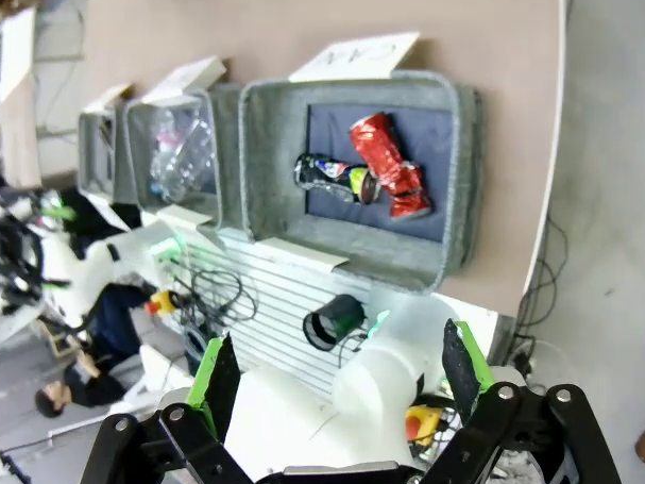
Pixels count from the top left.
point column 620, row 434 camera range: 105.1 centimeters
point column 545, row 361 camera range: 121.4 centimeters
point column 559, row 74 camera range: 33.2 centimeters
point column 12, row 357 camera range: 334.4 centimeters
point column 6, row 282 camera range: 35.4 centimeters
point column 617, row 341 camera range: 102.9 centimeters
